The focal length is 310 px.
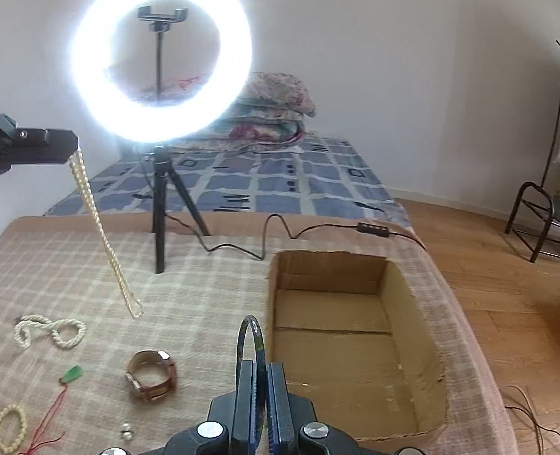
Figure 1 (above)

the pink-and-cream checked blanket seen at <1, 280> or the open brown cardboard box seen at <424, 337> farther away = the pink-and-cream checked blanket
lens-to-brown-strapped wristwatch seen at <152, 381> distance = 0.283 m
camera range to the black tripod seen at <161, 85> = 0.401 m
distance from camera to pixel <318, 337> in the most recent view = 0.355 m
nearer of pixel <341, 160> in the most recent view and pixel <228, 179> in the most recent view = pixel <228, 179> in the most recent view
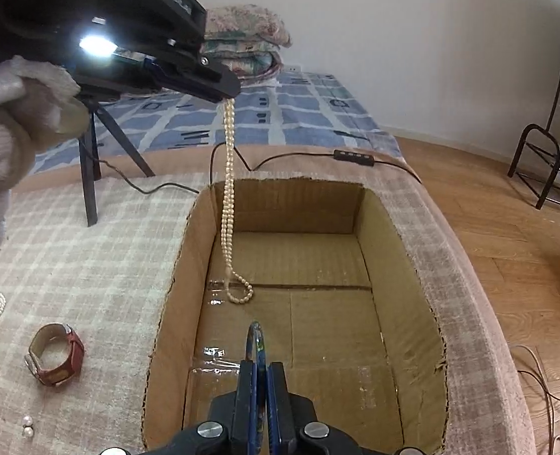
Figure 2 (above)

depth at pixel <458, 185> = 1.223 m
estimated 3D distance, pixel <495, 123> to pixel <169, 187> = 1.899 m
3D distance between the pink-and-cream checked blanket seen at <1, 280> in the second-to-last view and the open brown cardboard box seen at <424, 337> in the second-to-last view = 0.697 m
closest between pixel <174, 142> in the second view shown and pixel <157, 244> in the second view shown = pixel <157, 244> in the second view shown
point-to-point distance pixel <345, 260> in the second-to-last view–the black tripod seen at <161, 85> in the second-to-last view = 0.367 m
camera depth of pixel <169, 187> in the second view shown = 0.426 m
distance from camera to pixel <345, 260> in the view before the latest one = 0.420 m
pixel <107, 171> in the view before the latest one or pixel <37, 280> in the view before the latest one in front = pixel <37, 280> in the view before the latest one
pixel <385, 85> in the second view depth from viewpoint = 1.445 m
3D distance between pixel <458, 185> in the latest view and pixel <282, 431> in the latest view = 1.429 m
